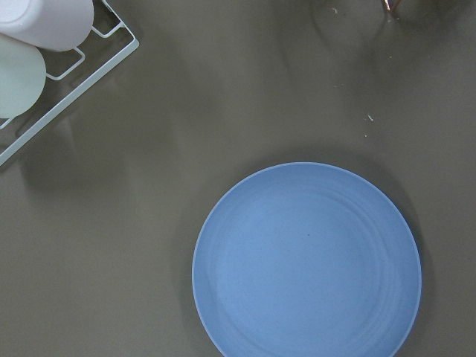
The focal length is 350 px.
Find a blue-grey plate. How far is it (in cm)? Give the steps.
Position in the image: (306, 260)
Edges: (193, 259), (419, 259)
Size in the image = 419 − 193 = 226 px
Real size ≈ 22.8 cm
Depth = focal length × real size / size in the image = 350 × 22.8 / 226 = 35.3 cm
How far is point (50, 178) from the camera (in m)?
0.40
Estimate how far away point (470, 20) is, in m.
0.38
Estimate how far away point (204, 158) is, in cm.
38.7
